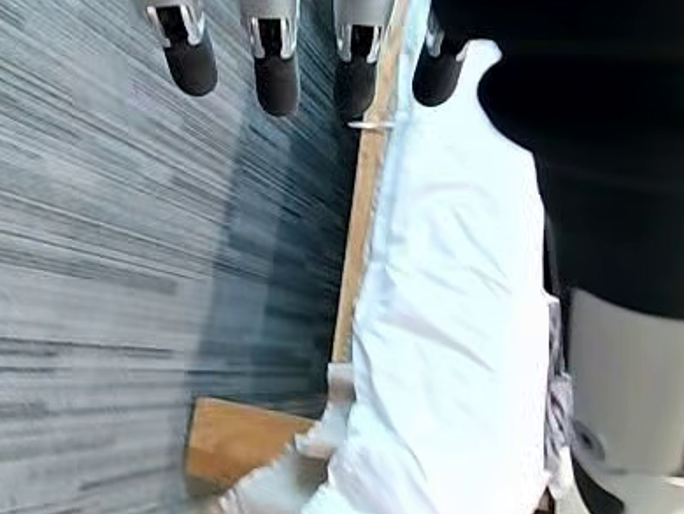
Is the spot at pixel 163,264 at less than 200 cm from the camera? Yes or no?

Yes

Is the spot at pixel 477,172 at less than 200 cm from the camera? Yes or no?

Yes

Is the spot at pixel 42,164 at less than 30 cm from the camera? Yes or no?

No

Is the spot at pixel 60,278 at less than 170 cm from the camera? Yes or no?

Yes

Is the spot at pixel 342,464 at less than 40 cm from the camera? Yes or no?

No

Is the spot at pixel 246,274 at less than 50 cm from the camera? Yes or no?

No

